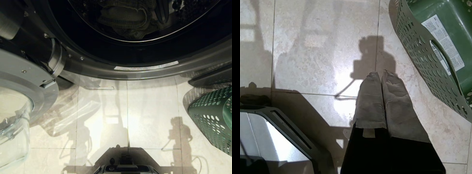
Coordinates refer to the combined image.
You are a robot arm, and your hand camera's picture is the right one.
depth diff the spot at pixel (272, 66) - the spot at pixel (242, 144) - 24 cm
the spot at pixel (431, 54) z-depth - 35 cm
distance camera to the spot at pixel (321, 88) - 64 cm
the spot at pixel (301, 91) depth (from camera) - 64 cm
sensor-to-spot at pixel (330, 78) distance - 64 cm
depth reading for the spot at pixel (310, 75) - 64 cm
